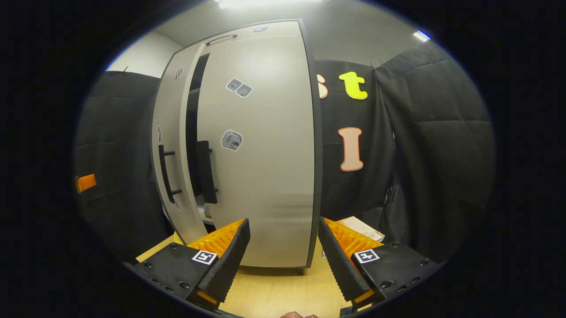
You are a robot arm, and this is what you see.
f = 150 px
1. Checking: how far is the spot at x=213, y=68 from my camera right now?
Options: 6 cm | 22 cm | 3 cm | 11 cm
22 cm
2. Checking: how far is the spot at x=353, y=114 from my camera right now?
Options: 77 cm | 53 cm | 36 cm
77 cm
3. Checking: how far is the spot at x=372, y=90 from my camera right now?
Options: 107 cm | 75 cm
75 cm
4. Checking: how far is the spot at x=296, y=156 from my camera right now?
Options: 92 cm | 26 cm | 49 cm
26 cm
